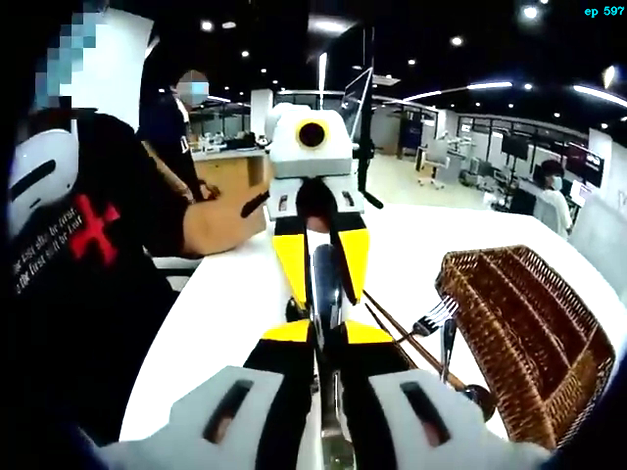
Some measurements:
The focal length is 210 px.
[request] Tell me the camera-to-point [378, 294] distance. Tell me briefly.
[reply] 266 mm.
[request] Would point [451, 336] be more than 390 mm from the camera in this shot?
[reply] no
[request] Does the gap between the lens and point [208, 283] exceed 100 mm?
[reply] yes
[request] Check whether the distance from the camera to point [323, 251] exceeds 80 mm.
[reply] yes
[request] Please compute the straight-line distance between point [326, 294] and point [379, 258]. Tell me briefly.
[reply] Around 235 mm, point to point.
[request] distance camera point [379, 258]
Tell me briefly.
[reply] Maybe 338 mm.
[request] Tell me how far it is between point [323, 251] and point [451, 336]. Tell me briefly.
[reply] Just about 185 mm.
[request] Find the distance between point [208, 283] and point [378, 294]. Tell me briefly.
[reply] ~243 mm
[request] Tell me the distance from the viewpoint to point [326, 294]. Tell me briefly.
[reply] Close to 122 mm.
